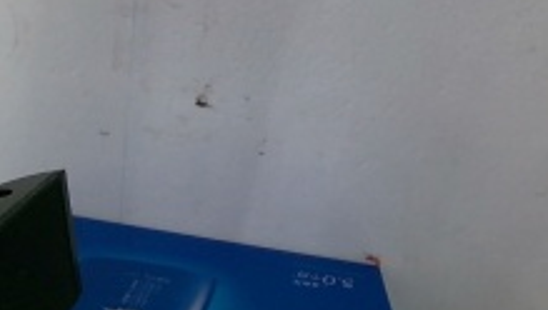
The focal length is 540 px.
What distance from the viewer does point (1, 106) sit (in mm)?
299

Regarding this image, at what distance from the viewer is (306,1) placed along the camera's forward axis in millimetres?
279

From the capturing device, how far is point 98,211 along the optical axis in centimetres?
31.3

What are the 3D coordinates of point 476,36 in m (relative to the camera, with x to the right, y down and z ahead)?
(0.105, -0.061, 0.281)

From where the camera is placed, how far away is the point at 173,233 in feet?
1.02

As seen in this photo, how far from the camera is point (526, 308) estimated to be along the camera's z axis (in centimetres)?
32.1

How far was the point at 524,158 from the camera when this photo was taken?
29.7 cm

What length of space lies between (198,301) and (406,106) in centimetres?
14.8

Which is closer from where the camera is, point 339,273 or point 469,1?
point 469,1

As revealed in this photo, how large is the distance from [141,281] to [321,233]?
107mm

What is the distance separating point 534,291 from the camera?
31.8 centimetres

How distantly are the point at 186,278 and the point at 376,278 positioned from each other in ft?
0.35

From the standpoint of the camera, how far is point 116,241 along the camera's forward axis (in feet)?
0.96

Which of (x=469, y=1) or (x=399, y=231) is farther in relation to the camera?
(x=399, y=231)

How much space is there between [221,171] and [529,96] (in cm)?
17.1

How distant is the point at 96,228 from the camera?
0.30 meters

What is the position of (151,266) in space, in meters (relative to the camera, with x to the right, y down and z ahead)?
(-0.062, 0.056, 0.273)

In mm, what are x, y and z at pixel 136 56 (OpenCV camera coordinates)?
(-73, -52, 289)

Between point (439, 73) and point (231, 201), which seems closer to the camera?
point (439, 73)

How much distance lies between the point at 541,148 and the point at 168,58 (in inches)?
8.19

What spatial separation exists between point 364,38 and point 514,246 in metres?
0.15
